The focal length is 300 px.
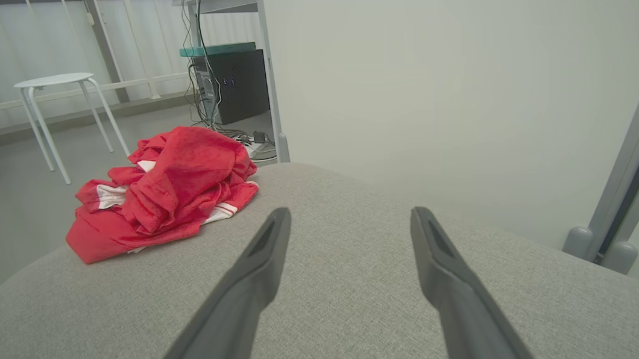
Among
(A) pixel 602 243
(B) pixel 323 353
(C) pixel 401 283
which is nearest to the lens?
(B) pixel 323 353

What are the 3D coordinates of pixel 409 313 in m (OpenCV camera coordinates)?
(0.077, 0.116, 0.245)

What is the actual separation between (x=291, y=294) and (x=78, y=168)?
2567mm

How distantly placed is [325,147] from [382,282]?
0.773 m

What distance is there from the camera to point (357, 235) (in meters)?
0.357

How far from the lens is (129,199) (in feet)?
1.257

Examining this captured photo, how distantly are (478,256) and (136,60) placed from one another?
3469 millimetres

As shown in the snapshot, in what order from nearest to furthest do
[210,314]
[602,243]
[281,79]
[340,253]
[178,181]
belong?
[210,314] < [340,253] < [178,181] < [602,243] < [281,79]

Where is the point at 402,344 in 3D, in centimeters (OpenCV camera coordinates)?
(6.4, 12.9, 22.1)

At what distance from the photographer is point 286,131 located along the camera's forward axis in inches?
45.44

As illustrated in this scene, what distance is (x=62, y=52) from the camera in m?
2.705

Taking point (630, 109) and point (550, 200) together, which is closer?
point (630, 109)

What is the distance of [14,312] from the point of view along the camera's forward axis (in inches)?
12.45

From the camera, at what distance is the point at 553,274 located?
0.280 metres

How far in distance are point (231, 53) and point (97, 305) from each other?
6.978 ft

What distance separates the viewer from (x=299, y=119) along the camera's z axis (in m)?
1.069

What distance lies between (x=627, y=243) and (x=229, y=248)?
685 mm

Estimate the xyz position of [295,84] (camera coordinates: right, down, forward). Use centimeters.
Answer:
(-7.9, -32.0, 101.8)

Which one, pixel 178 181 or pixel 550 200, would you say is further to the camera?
pixel 550 200

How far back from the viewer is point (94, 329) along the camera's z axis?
0.913 ft

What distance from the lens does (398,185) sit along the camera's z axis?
0.837 m

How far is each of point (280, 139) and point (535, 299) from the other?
1.029 meters

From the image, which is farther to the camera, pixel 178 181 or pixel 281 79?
pixel 281 79
